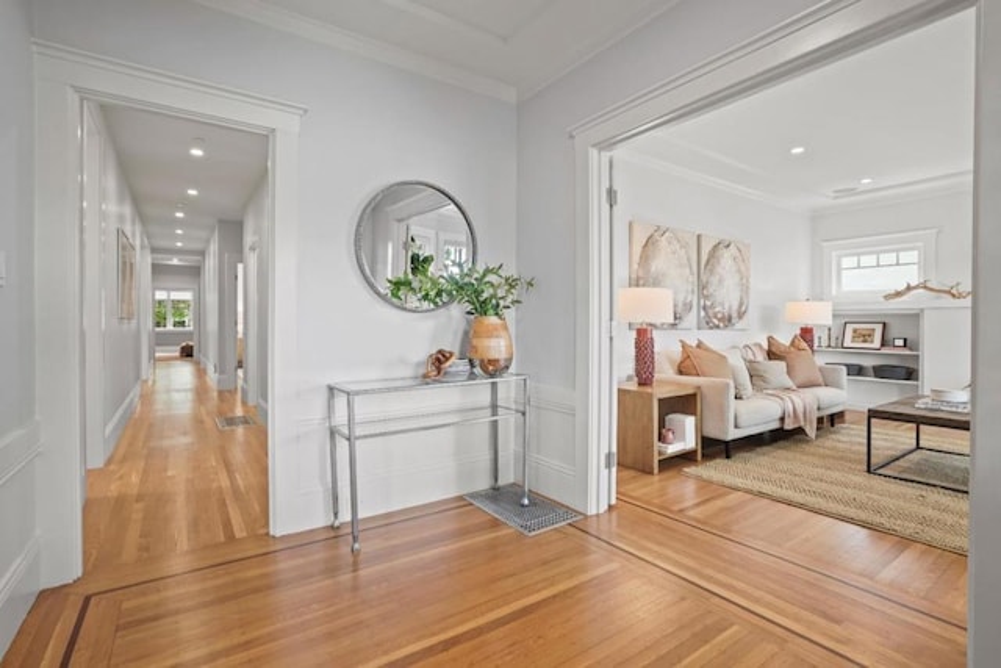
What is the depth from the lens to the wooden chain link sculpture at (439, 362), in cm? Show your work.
Edge pixels: (447, 349), (426, 378)
Physical size across the line of sight ≈ 19.8 cm
Apparent size = √((447 − 426)² + (378 − 349)²) = 36 px
Focal length ≈ 510 px
Distance = focal length × physical size ÷ apparent size = 510 × 19.8 ÷ 36 = 280.5 cm
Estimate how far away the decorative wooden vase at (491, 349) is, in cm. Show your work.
Edge pixels: (491, 316), (491, 376)
Physical size across the line of sight ≈ 33.4 cm
Apparent size = 376 − 316 = 60 px
Distance = focal length × physical size ÷ apparent size = 510 × 33.4 ÷ 60 = 283.9 cm
